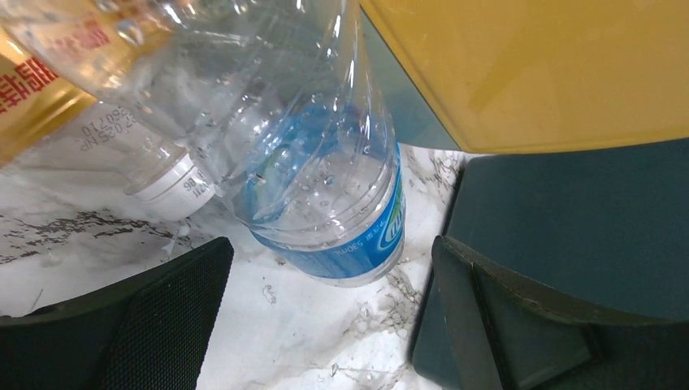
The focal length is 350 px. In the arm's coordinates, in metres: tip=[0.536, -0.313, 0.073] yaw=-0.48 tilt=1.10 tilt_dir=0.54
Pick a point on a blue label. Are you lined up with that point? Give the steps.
Blue label: pixel (348, 260)
Going straight down, the gripper lands at: (330, 243)
Error right in the picture ≈ -0.008 m (measured parallel to the ground, though from here the point appears right of the landing spot)
Error up in the picture ≈ -0.003 m
Picture right, in the arm's axes = (cos(yaw), sin(yaw)) = (cos(-0.48), sin(-0.48)) = (0.887, -0.462)
Picture up, in the arm's axes = (-sin(yaw), cos(yaw)) = (0.462, 0.887)
Move = error right * picture right + error up * picture up = -0.008 * (0.887, -0.462) + (-0.003) * (0.462, 0.887) = (-0.008, 0.001) m
New position = tip + move = (0.536, -0.313) + (-0.008, 0.001) = (0.528, -0.312) m
Length of the move = sqrt((-0.008)^2 + 0.001^2) = 0.008 m
Lined up (within 0.02 m)? 0.008 < 0.02, so yes
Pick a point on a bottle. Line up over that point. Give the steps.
Bottle: pixel (240, 75)
Going straight down, the gripper lands at: (330, 243)
Error right in the picture ≈ -0.057 m
Error up in the picture ≈ 0.051 m
Picture right, in the arm's axes = (cos(yaw), sin(yaw)) = (cos(-0.48), sin(-0.48)) = (0.887, -0.462)
Picture up, in the arm's axes = (-sin(yaw), cos(yaw)) = (0.462, 0.887)
Move = error right * picture right + error up * picture up = -0.057 * (0.887, -0.462) + 0.051 * (0.462, 0.887) = (-0.027, 0.072) m
New position = tip + move = (0.536, -0.313) + (-0.027, 0.072) = (0.509, -0.241) m
Length of the move = sqrt((-0.027)^2 + 0.072^2) = 0.077 m
Lined up to begin with (within 0.02 m)? 0.077 >= 0.02, so no
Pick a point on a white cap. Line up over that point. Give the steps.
White cap: pixel (180, 191)
Going straight down, the gripper lands at: (330, 243)
Error right in the picture ≈ -0.057 m
Error up in the picture ≈ 0.022 m
Picture right, in the arm's axes = (cos(yaw), sin(yaw)) = (cos(-0.48), sin(-0.48)) = (0.887, -0.462)
Picture up, in the arm's axes = (-sin(yaw), cos(yaw)) = (0.462, 0.887)
Move = error right * picture right + error up * picture up = -0.057 * (0.887, -0.462) + 0.022 * (0.462, 0.887) = (-0.040, 0.046) m
New position = tip + move = (0.536, -0.313) + (-0.040, 0.046) = (0.496, -0.267) m
Length of the move = sqrt((-0.040)^2 + 0.046^2) = 0.061 m
Lined up to begin with (within 0.02 m)? 0.061 >= 0.02, so no
